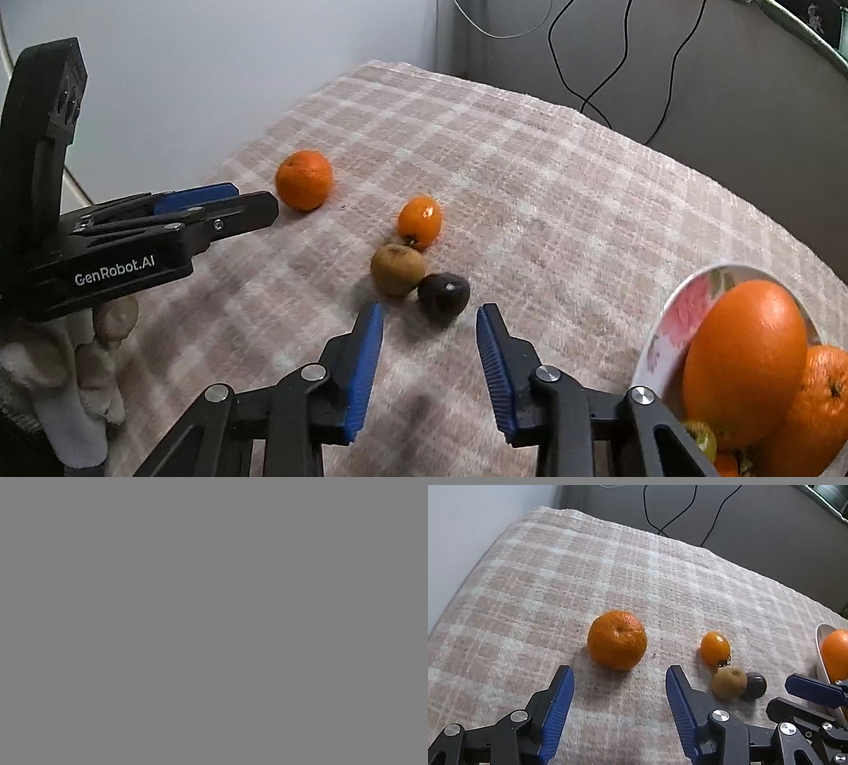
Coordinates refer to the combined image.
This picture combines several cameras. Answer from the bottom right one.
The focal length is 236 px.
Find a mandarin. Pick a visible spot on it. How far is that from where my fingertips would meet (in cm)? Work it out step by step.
Where the fingertips would meet: pixel (619, 671), depth: about 13.1 cm
Mandarin: pixel (617, 639), depth: about 14.2 cm
Forward = object depth - fingertip depth = 14.2 - 13.1 = 1.1 cm
Right of the fingertips: about -0.1 cm
Down from the fingertips: about -1.7 cm
Distance = sqrt(forward^2 + right^2 + down^2) = sqrt(1.1^2 + (-0.1)^2 + (-1.7)^2) = 2.0 cm
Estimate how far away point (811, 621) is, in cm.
29.3
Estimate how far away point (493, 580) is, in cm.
18.0
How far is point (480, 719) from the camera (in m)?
0.108
